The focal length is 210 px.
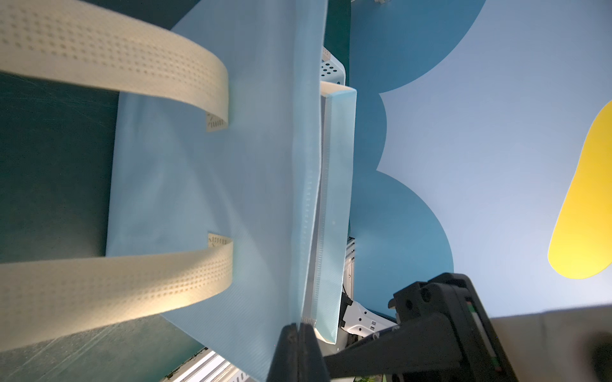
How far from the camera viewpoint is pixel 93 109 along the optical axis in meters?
0.237

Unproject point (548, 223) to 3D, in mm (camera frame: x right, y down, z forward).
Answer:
(556, 45, 483)

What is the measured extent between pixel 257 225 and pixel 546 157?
66.7 cm

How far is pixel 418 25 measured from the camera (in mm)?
550

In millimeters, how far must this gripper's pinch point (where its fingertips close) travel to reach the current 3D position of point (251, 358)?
36

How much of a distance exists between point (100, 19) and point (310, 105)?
2.82 inches

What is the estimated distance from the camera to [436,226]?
624mm

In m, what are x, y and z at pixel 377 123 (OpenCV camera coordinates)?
(0.232, -0.227, 0.660)

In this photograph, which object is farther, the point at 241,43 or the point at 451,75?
the point at 451,75

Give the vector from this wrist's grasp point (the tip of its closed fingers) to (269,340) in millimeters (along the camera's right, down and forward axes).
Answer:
(-16, 10, 4)

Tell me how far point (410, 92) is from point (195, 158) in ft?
2.105

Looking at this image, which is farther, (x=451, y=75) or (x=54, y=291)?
(x=451, y=75)

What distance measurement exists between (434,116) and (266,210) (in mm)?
636

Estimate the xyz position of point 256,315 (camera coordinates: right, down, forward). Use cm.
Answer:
(-2.3, 5.2, 10.5)

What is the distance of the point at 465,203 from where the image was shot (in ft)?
1.867

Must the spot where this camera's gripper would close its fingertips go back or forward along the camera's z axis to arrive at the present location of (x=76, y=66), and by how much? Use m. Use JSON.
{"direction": "back", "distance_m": 0.028}

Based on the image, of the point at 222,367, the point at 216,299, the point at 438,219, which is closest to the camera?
the point at 216,299

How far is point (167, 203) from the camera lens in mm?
152

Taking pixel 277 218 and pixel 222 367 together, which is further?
pixel 222 367

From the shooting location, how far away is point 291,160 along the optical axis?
9.2cm

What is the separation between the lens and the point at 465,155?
1.798 ft

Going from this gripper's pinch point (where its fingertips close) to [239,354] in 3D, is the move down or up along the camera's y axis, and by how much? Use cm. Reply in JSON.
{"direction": "down", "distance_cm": 2.4}

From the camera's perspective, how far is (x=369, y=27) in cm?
61.7

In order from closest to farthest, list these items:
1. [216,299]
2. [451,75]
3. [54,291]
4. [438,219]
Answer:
1. [54,291]
2. [216,299]
3. [451,75]
4. [438,219]

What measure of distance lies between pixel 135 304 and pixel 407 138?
2.244 feet

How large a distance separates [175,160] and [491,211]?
0.690 metres

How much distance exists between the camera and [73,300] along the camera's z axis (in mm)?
72
